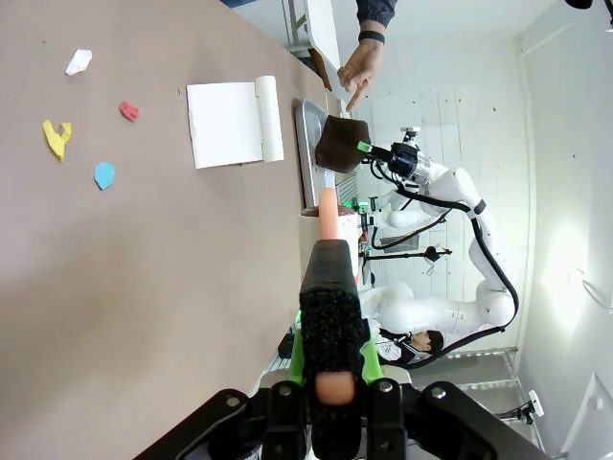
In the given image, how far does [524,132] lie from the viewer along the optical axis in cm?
311.4

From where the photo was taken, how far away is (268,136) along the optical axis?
412 mm

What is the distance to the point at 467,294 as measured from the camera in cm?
364.7

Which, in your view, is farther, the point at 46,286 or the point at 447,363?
the point at 447,363

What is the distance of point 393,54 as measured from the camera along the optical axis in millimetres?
3179

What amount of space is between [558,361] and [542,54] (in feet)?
9.90

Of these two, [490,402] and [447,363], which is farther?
[447,363]

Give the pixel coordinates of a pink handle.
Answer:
(328, 214)

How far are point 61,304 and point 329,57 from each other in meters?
1.35

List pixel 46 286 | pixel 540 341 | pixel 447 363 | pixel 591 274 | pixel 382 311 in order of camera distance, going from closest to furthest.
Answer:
pixel 46 286, pixel 382 311, pixel 591 274, pixel 540 341, pixel 447 363

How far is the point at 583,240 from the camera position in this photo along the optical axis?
2298 mm

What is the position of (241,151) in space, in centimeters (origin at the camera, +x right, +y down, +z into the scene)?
(-7.9, -10.2, 41.3)

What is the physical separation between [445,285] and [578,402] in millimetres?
1965

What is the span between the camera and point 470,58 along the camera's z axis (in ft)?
9.97

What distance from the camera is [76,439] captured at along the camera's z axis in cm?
19.2

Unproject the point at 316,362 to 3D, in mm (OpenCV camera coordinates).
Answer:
(3, 39, 102)

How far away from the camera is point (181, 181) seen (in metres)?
0.37

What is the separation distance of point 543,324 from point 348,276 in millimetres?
3990
